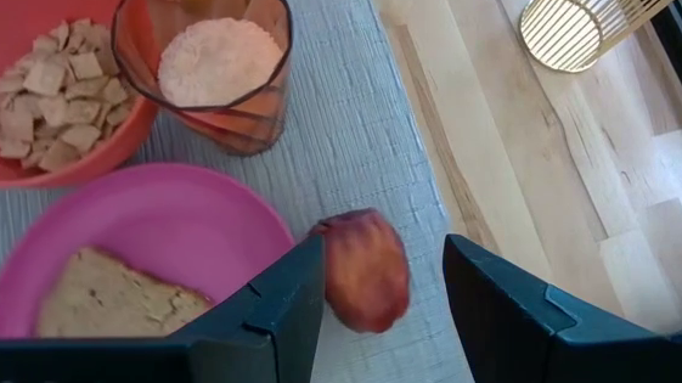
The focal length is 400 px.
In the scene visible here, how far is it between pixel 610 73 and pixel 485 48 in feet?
0.384

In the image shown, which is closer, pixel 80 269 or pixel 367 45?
pixel 80 269

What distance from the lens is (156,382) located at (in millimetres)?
35

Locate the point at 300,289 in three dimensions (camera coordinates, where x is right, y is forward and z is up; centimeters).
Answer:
(-0.7, 7.4, -1.8)

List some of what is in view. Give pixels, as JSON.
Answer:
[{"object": "red apple", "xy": [365, 270]}, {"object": "small orange-tinted clear cup", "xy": [213, 57]}]

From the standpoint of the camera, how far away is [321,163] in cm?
30.9

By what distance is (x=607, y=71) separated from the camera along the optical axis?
1.131ft

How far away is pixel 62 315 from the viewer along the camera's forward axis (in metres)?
0.260

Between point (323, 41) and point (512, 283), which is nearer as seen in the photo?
point (512, 283)

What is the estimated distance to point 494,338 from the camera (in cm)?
7.7

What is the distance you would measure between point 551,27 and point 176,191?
34.3cm

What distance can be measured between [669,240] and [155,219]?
0.397 meters

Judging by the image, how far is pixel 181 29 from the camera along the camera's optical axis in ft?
0.709

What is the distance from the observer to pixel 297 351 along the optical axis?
72mm

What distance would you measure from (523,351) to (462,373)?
0.242 metres

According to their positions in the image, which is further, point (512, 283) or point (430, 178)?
point (430, 178)

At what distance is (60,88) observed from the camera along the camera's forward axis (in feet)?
0.885

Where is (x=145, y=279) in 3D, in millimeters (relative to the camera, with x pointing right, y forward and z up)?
(-132, 271, -59)
